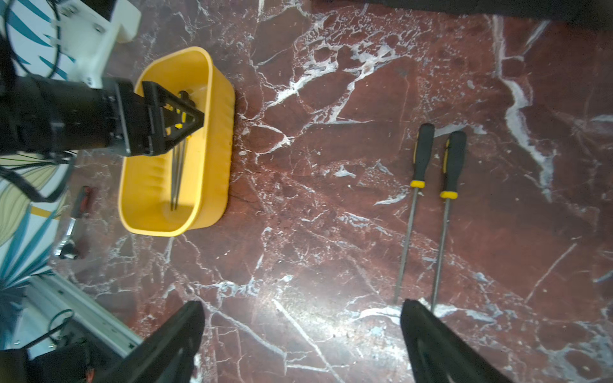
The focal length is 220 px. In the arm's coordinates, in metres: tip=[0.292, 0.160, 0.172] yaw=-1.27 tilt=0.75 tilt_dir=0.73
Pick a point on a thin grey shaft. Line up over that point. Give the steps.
Thin grey shaft: pixel (416, 189)
Spot straight below the gripper: (354, 266)
Error right in the image ~ 0.068 m
Error up in the image ~ 0.076 m
Image right, in the arm's axes = (cos(yaw), sin(yaw)) = (cos(-1.27), sin(-1.27)) = (0.296, -0.955)
Image up, in the arm's axes = (-sin(yaw), cos(yaw)) = (0.955, 0.296)
Move = error right * image right + error up * image up = 0.068 * (0.296, -0.955) + 0.076 * (0.955, 0.296) = (0.093, -0.042) m
Target = tip + move = (0.292, 0.160) + (0.093, -0.042) = (0.385, 0.118) m
Length of the move = sqrt(0.093**2 + (-0.042)**2) = 0.102 m
Already lined up (within 0.02 m)? 0.102 >= 0.02, so no
